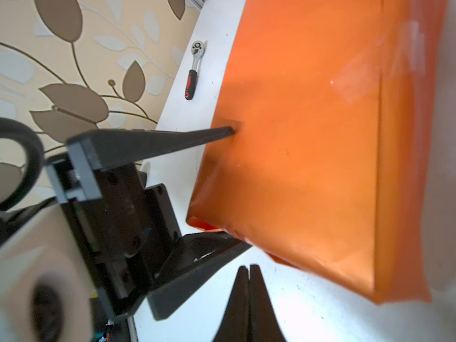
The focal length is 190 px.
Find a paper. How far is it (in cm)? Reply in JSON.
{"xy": [309, 148], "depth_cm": 8.9}
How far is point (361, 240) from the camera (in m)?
0.063
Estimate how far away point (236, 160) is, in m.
0.124
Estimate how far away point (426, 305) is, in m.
0.100
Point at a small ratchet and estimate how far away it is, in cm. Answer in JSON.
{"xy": [194, 67], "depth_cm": 44.3}
